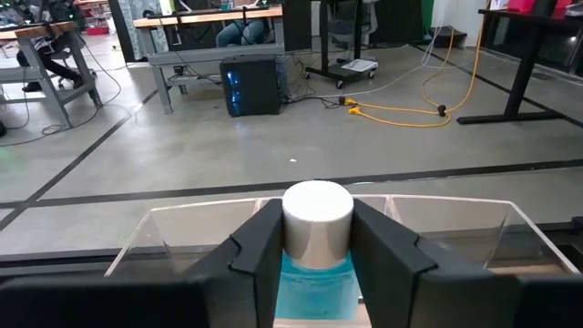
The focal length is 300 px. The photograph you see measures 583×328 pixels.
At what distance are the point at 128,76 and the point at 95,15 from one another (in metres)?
1.791

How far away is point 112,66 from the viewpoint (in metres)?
4.587

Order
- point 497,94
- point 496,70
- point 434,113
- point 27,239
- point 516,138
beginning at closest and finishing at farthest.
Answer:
1. point 27,239
2. point 516,138
3. point 434,113
4. point 497,94
5. point 496,70

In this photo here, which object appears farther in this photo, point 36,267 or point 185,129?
point 185,129

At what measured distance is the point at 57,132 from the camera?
258.8cm

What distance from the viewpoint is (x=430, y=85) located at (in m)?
3.033

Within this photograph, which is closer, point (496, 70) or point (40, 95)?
point (40, 95)

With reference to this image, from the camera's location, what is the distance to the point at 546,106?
242.2cm

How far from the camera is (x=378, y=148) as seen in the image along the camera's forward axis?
2039 mm

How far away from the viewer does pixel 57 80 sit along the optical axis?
286.9 centimetres

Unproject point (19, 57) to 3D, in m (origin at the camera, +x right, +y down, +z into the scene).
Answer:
(-2.314, -0.893, 2.510)

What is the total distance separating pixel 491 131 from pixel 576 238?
233.8 centimetres

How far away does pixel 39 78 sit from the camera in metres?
2.445

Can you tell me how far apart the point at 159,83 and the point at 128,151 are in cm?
82.8

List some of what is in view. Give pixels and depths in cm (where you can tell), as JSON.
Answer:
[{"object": "toothbrushing station", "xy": [455, 227]}, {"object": "white cap", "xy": [317, 214], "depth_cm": 9.0}]

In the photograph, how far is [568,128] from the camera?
6.820 ft

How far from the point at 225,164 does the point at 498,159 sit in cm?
173.7

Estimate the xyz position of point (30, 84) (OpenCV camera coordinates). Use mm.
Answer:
(-2409, -723, 2718)
